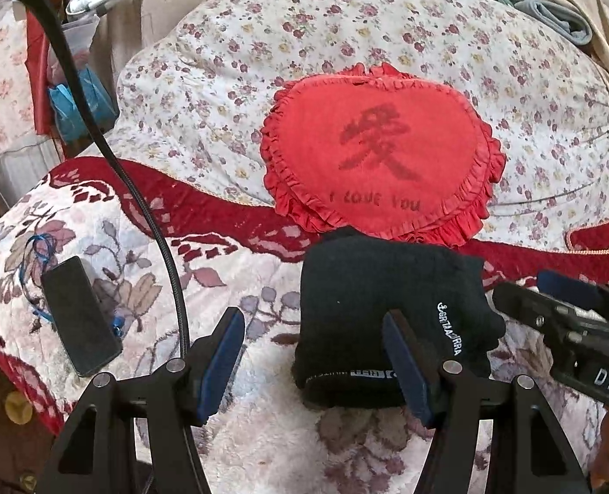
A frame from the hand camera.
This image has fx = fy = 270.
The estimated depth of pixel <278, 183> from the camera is 45.8 cm.
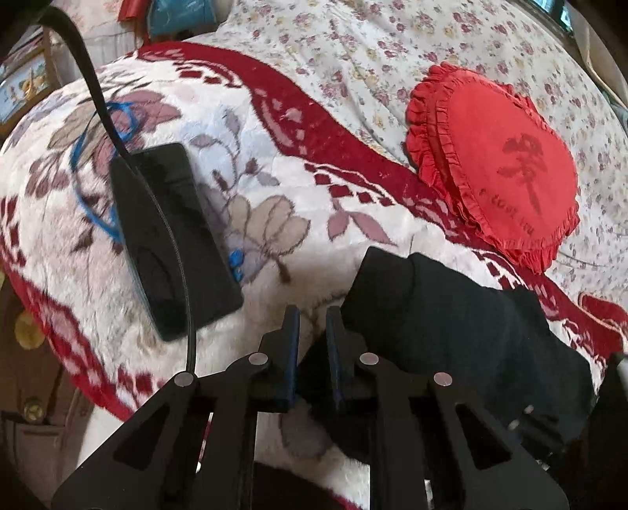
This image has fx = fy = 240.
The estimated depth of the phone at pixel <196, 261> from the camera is 17.1 cm.
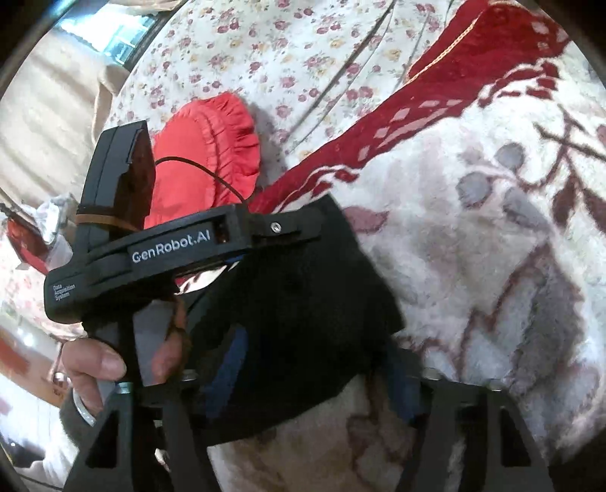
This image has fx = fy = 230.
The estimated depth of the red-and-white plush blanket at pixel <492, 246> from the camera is 8.0 cm.
